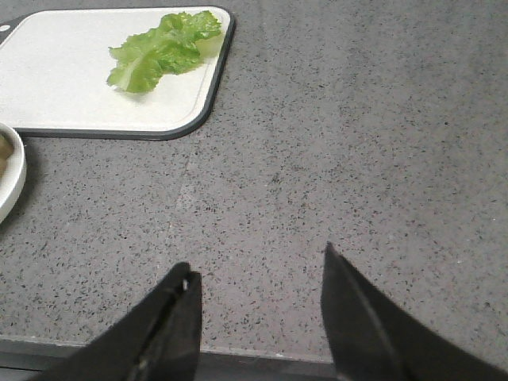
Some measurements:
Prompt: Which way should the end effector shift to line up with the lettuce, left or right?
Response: Left for the lettuce.

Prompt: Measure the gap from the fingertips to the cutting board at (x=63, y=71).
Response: 44.6 cm, roughly.

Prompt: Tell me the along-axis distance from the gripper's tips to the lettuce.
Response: 37.0 cm ahead.

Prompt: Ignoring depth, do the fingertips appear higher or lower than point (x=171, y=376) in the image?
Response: The fingertips are higher in the image.

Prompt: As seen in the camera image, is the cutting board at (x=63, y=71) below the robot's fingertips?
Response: No.

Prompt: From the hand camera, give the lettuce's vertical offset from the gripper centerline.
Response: I'd say 5.4 cm up.

